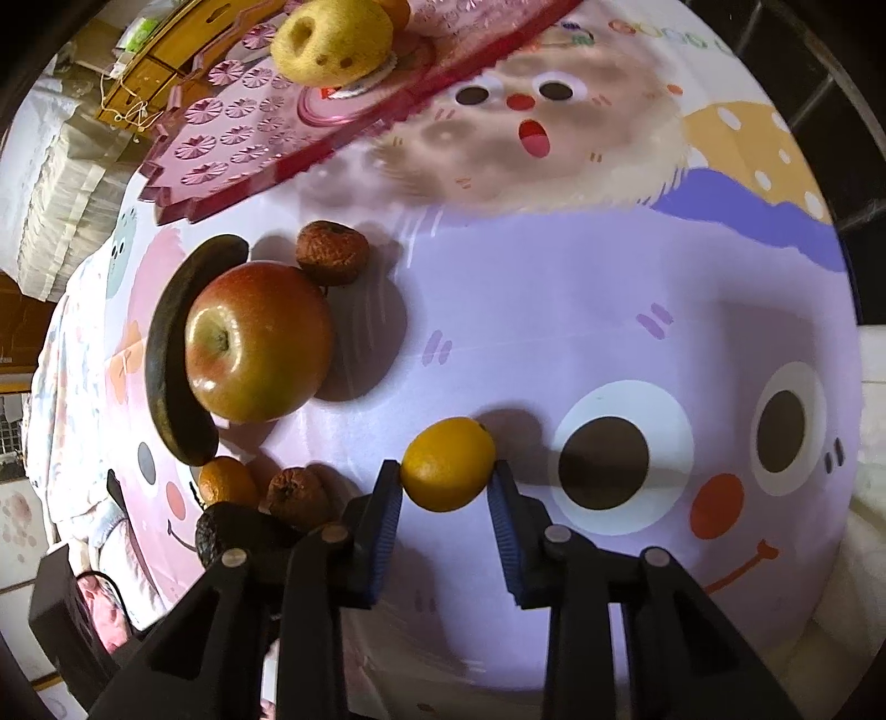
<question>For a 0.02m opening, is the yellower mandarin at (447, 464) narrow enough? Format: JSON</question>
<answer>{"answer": false}</answer>
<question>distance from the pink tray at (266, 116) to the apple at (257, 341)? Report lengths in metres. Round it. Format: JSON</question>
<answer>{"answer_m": 0.18}</answer>
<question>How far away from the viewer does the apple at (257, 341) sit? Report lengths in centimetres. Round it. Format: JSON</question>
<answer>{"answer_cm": 10}</answer>
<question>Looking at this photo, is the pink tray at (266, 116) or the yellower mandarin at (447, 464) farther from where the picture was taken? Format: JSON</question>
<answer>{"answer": "pink tray"}</answer>
